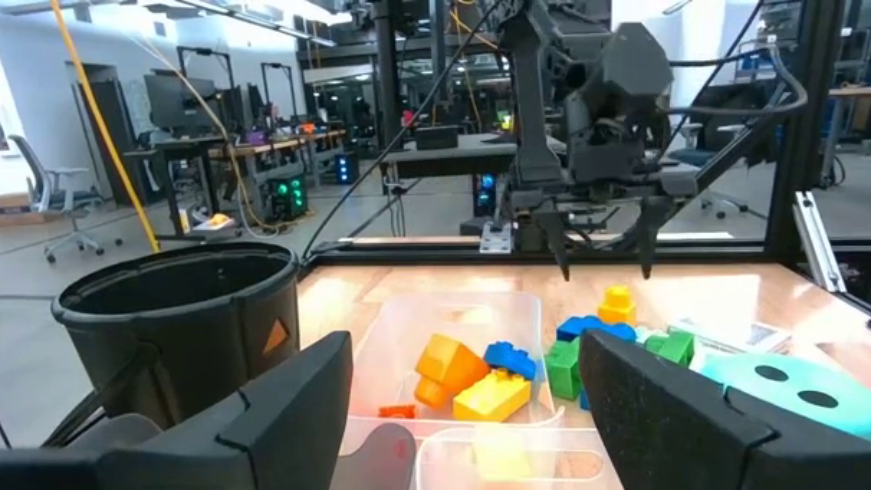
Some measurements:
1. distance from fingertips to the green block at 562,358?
Approx. 0.351 m.
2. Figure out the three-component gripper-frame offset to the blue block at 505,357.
Right: 0.061 m, down: 0.156 m, forward: 0.252 m.
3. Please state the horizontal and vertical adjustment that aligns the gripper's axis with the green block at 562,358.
Right: 0.120 m, down: 0.174 m.
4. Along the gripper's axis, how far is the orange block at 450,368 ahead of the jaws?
Approx. 0.242 m.
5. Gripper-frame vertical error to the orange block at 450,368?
Down: 0.162 m.
